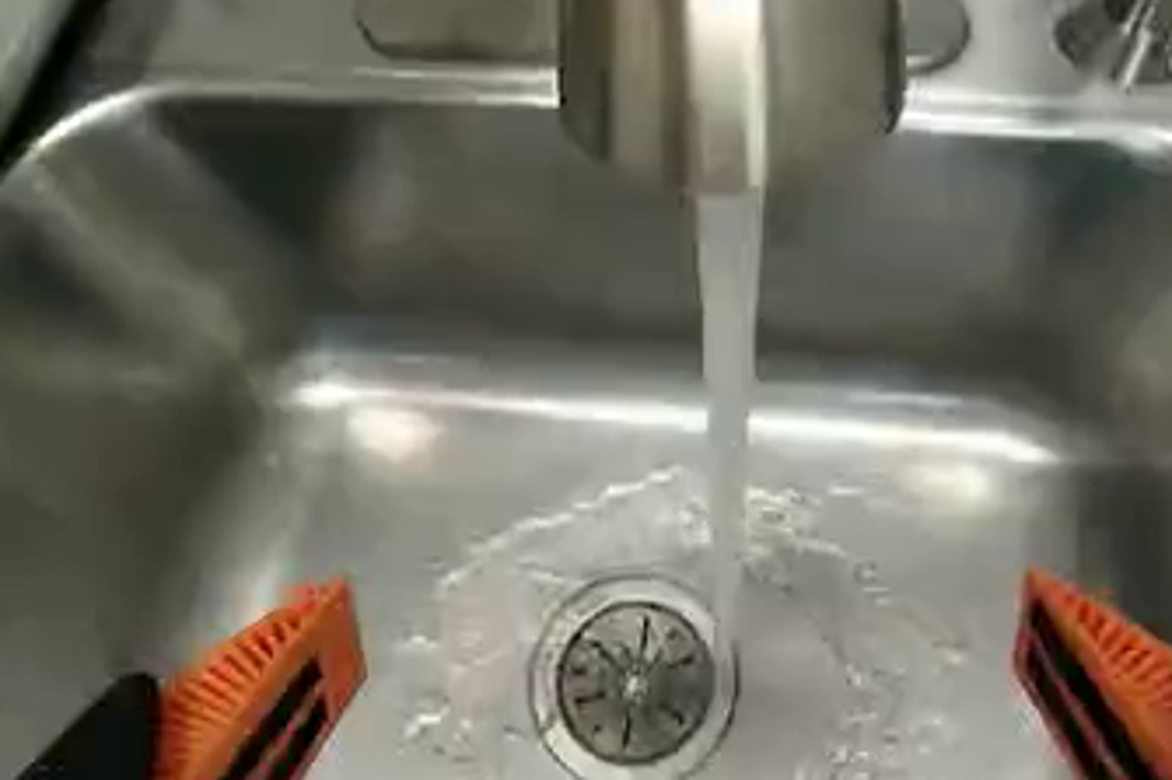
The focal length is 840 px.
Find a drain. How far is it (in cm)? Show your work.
Position in the image: (631, 676)
Opposite edges: (533, 683), (732, 683)
Span in pixels = 732 - 533 = 199 px
Real span ~ 11.0 cm
Depth = focal length * real span / span in pixels = 840 * 11.0 / 199 = 46.4 cm
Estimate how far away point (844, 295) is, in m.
0.422
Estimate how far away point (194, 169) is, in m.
0.386
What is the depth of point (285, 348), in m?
0.484
